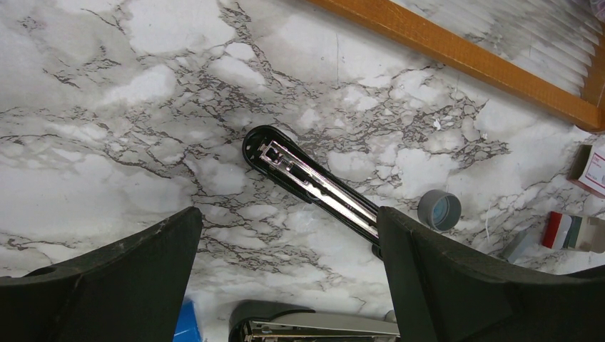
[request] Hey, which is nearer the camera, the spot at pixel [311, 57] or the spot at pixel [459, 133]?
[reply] spot at pixel [311, 57]
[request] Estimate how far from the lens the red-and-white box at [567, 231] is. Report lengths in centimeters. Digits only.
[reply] 32.4
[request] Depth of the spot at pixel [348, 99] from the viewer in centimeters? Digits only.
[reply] 22.2
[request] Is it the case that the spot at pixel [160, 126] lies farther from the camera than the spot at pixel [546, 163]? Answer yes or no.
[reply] No.
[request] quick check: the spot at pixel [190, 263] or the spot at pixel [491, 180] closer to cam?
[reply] spot at pixel [190, 263]
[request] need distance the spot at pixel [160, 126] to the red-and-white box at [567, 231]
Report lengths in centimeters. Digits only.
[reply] 40.1
